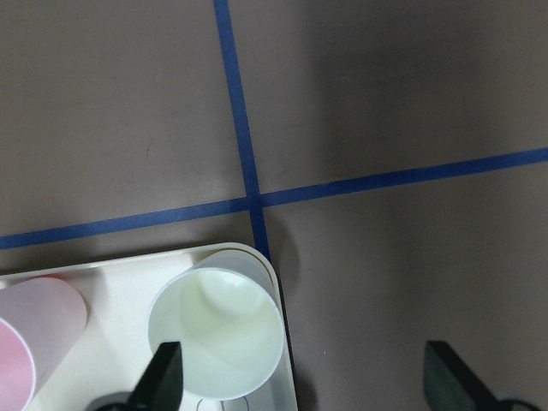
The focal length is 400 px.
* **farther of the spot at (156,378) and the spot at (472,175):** spot at (472,175)
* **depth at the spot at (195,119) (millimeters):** 284
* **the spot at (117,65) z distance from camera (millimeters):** 279
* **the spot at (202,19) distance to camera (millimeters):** 274
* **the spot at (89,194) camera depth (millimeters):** 293
